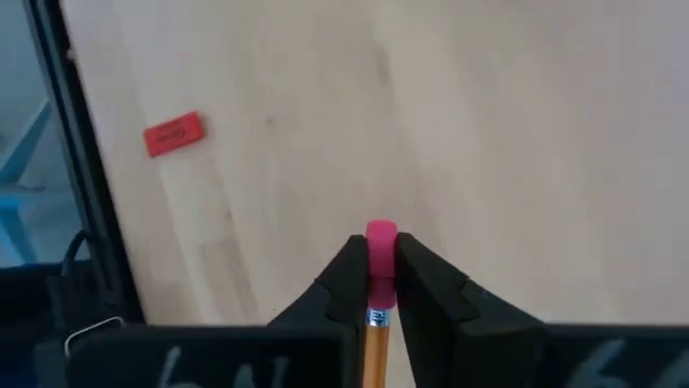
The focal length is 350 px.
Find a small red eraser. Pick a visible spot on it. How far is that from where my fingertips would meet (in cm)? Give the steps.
Where the fingertips would meet: at (377, 252), depth ≈ 10.9 cm
Small red eraser: at (178, 133), depth ≈ 26.0 cm
Forward = object depth - fingertip depth = 26.0 - 10.9 = 15.1 cm
Right of the fingertips ≈ -13.5 cm
Down from the fingertips ≈ -6.3 cm
Distance = √(forward² + right² + down²) = √(15.1² + (-13.5)² + (-6.3)²) = 21.2 cm
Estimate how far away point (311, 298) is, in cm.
6.8
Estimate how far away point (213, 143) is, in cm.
26.2
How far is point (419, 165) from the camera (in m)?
0.239
